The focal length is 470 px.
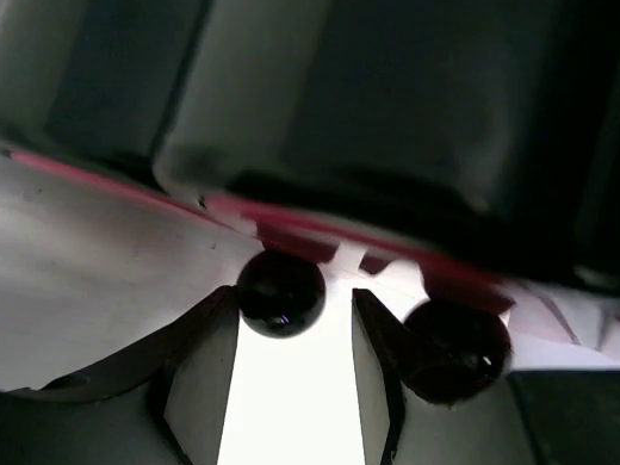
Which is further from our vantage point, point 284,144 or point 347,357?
point 347,357

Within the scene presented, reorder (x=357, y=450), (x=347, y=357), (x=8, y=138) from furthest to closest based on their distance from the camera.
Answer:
1. (x=357, y=450)
2. (x=347, y=357)
3. (x=8, y=138)

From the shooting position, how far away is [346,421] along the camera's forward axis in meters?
0.31

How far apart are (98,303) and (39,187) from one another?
0.129 feet

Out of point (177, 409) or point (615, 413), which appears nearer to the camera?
point (615, 413)

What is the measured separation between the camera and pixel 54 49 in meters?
0.08

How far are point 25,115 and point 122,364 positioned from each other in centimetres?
4.7

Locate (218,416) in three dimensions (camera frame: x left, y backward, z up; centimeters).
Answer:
(2.3, -11.6, -4.6)

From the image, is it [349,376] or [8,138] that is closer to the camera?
[8,138]

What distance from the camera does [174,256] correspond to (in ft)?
0.53

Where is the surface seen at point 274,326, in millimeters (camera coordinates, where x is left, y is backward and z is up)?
(11, -146, -29)

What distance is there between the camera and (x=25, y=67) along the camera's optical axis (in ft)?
0.27

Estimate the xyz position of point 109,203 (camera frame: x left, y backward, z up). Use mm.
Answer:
(59, -138, 9)

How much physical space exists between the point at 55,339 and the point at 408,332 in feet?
0.33

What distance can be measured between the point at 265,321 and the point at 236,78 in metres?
0.09

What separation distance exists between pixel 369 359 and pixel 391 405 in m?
0.03

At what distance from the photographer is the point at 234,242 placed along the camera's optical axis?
18.6cm

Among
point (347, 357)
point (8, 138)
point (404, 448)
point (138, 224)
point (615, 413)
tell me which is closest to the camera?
point (615, 413)

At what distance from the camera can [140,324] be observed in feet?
0.51

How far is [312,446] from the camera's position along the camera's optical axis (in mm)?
274

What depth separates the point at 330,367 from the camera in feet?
0.90

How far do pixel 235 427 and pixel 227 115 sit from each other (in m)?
0.18

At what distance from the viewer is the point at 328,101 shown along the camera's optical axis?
0.198 ft
